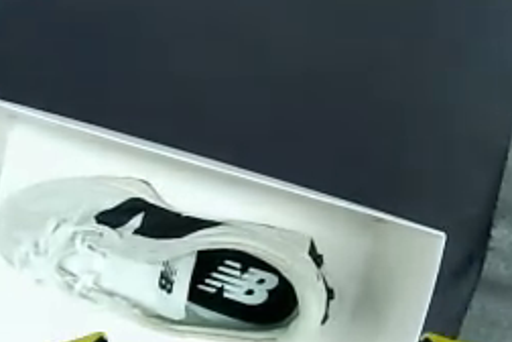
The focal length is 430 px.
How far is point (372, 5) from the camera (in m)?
0.39
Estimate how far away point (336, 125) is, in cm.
38.3
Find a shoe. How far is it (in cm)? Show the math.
Position in the image: (100, 239)
Edges: (143, 316), (178, 212)
Apparent size = √((178 - 143)² + (316 - 212)²) = 110 px
Physical size ≈ 8.0 cm
Depth = focal length × physical size / apparent size = 430 × 8.0 / 110 = 31.3 cm
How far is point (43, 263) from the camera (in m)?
0.29
